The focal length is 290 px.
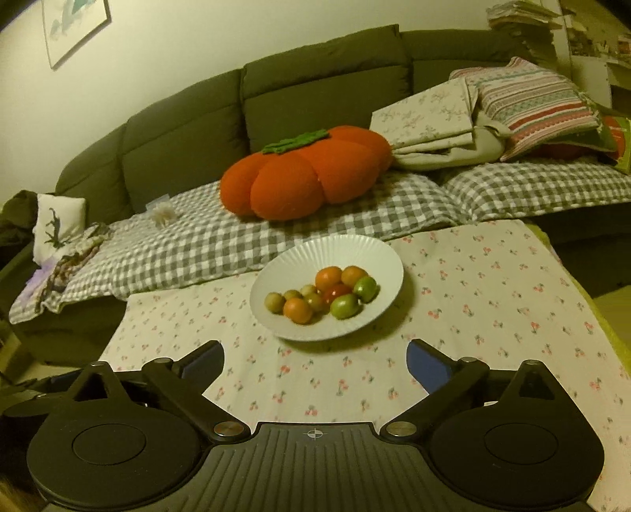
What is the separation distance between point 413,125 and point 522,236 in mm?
387

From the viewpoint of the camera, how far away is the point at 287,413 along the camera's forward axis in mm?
284

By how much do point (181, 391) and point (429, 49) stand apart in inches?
43.90

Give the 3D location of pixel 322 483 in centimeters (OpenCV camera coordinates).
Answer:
(0.1, 3.7, 4.2)

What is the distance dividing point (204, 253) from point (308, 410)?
37.4cm

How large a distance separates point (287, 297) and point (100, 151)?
1.276m

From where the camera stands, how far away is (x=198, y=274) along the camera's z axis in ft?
1.738

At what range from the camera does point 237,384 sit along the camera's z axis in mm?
330

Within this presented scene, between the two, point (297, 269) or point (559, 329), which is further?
point (297, 269)

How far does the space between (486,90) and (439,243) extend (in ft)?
1.464

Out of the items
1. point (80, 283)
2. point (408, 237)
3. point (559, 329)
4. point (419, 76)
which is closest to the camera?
point (559, 329)

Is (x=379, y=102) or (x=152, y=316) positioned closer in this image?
(x=152, y=316)

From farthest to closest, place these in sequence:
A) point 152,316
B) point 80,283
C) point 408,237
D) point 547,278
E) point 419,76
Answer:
point 419,76, point 80,283, point 152,316, point 408,237, point 547,278

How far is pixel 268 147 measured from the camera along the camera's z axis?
0.573 meters

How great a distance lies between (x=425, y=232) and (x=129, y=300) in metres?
0.592

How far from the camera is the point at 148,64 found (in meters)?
0.909

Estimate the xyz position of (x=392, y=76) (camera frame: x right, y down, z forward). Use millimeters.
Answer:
(242, -624, 764)

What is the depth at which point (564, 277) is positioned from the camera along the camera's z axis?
0.962ft

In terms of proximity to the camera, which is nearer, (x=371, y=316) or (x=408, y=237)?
(x=371, y=316)

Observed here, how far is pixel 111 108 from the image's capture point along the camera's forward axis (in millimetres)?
1003

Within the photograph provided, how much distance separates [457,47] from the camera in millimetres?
710

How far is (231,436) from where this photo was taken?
0.055m

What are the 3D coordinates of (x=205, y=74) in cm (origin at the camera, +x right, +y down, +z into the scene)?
(-46.4, -82.3, 95.7)
